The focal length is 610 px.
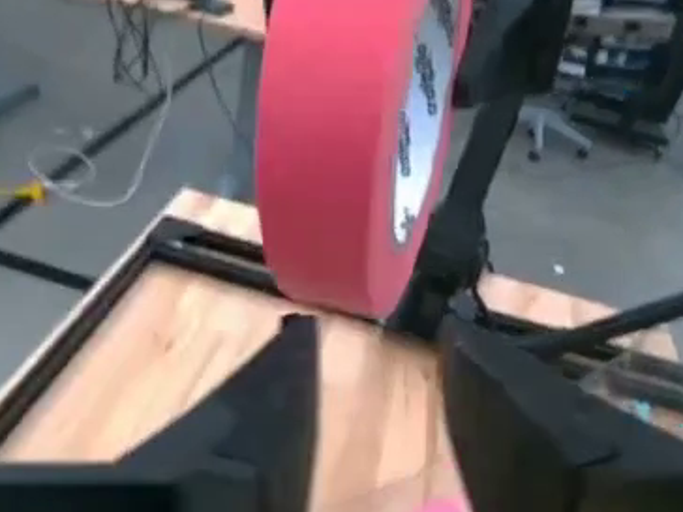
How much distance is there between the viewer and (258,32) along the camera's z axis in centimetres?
189.6

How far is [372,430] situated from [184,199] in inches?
18.71

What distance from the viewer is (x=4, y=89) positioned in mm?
2874

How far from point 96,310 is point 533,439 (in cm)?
69.3

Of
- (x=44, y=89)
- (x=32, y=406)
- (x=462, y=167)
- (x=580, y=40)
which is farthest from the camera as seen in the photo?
(x=44, y=89)

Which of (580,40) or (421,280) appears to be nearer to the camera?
(580,40)

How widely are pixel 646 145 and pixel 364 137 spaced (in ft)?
14.227

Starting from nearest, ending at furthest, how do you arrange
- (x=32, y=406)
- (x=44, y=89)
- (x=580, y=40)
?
(x=580, y=40) → (x=32, y=406) → (x=44, y=89)

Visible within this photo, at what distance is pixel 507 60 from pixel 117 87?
130.45 inches

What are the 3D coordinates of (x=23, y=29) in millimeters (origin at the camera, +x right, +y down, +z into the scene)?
(-1905, -1360, 3539)

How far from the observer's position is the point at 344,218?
0.120 m

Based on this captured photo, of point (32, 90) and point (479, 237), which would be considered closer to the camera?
point (479, 237)

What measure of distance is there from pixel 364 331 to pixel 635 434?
0.709 m

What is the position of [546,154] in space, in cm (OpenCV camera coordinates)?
(118.9, -58.9, 353.2)

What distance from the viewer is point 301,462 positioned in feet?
0.268

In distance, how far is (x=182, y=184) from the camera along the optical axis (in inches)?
99.66

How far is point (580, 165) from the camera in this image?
3.472 metres

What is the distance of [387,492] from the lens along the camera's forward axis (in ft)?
1.938

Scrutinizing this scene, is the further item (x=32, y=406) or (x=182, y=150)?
(x=182, y=150)

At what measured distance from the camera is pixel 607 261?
267.5 centimetres

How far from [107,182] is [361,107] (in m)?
2.532

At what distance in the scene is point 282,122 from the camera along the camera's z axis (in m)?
0.112

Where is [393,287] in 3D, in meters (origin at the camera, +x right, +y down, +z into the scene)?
(0.013, 0.008, 0.158)
